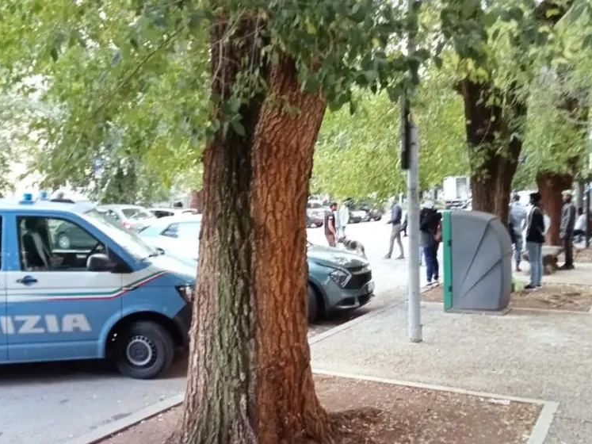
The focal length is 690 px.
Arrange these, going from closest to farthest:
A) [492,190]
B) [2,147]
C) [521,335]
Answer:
[521,335]
[492,190]
[2,147]

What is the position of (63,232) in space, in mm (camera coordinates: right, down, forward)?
(-2480, 114, 7352)

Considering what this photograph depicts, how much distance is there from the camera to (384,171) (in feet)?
46.3

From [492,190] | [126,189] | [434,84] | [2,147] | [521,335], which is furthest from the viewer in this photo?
[126,189]

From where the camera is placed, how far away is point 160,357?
7.28 meters

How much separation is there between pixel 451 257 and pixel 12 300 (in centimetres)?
635

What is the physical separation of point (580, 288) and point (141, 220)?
15485mm

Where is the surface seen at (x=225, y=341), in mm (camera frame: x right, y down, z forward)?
(-470, 795, 4616)

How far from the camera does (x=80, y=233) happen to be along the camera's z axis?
7.33m

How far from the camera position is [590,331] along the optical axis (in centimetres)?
914

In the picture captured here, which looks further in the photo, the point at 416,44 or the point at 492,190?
the point at 492,190

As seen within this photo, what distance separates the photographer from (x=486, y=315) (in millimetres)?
10360

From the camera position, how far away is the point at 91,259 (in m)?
7.09

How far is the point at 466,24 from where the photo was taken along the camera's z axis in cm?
346

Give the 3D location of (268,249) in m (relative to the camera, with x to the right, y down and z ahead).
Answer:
(-0.18, 0.18, 4.58)

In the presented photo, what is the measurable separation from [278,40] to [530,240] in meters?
9.83

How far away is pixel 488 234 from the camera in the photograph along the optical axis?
34.0 feet

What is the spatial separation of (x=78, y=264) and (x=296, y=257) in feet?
11.3

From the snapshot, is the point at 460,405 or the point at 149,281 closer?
the point at 460,405

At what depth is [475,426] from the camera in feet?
17.8

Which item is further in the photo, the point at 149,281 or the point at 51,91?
the point at 149,281

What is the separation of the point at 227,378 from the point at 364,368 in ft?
9.78

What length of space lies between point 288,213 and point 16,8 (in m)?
2.83
